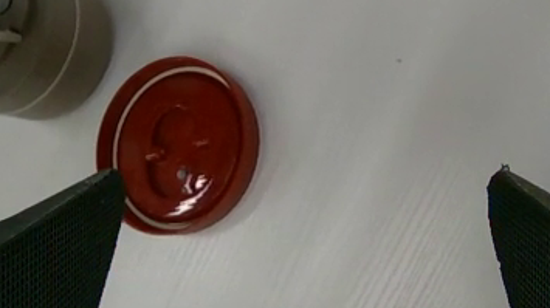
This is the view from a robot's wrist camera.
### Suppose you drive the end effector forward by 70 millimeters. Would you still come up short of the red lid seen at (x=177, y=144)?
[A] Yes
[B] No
A

